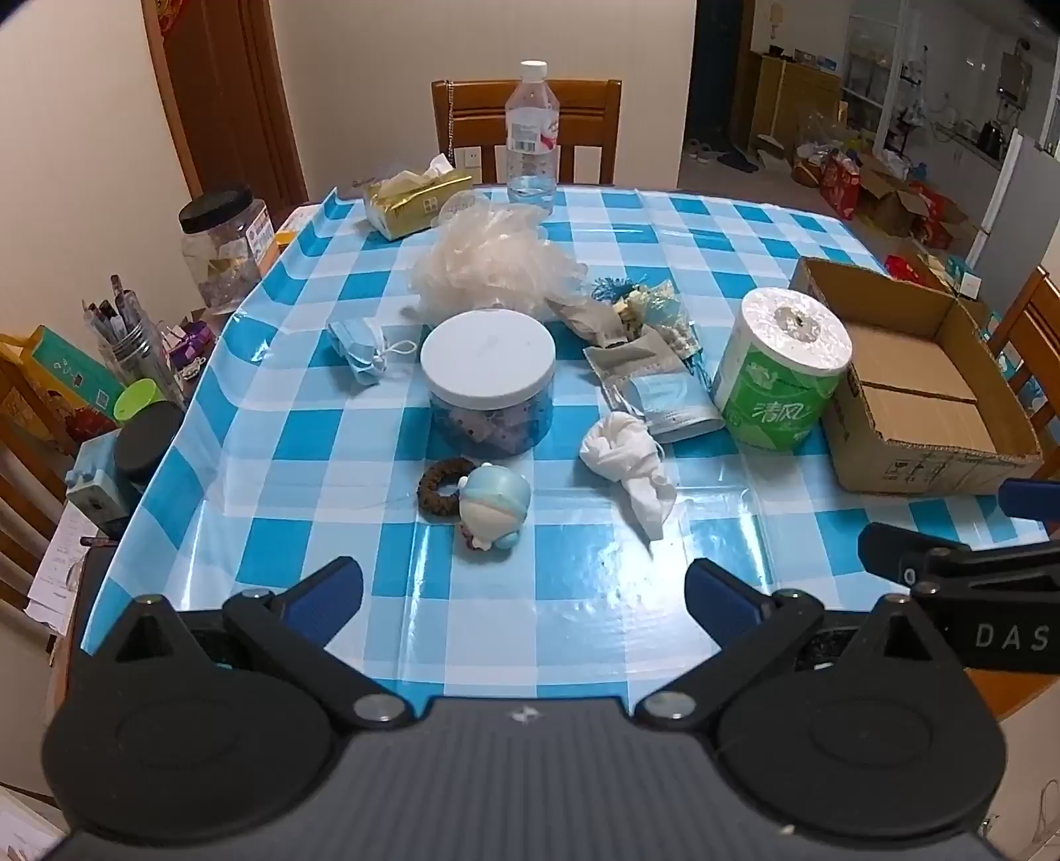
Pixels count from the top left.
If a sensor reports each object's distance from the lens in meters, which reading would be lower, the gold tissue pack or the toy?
the toy

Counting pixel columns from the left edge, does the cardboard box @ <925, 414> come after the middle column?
yes

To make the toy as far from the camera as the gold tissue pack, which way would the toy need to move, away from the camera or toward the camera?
away from the camera

